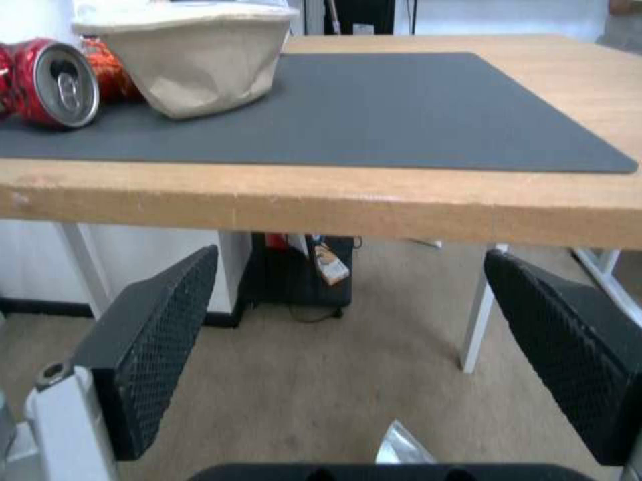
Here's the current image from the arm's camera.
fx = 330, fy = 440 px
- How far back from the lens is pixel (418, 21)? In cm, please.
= 253.1
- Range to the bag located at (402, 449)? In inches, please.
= 21.9
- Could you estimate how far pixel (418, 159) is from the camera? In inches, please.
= 8.5
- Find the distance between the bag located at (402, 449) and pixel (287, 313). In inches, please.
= 27.6
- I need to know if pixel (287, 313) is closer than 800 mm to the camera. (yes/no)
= no
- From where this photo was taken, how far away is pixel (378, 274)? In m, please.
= 1.354
